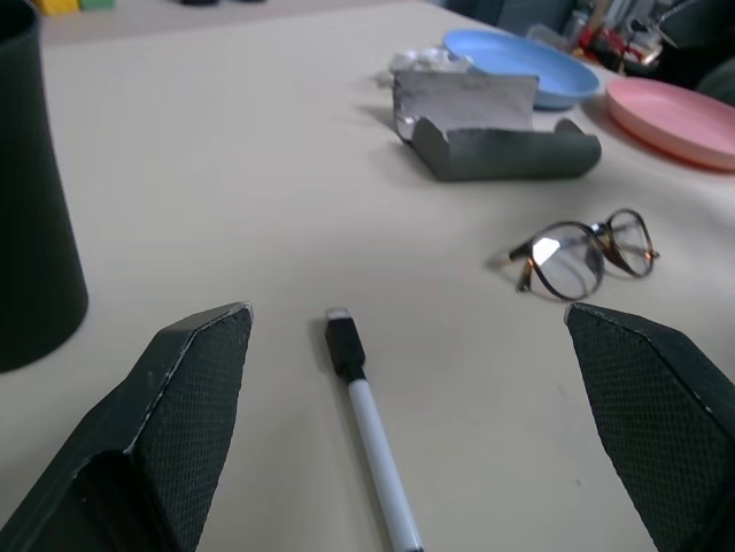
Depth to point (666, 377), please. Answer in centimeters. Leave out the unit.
6.8
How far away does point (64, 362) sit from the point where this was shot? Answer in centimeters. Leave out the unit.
18.8
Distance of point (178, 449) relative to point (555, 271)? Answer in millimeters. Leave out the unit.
268
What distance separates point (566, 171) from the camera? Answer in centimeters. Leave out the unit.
38.4
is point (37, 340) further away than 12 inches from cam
nope
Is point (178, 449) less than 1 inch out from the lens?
nope
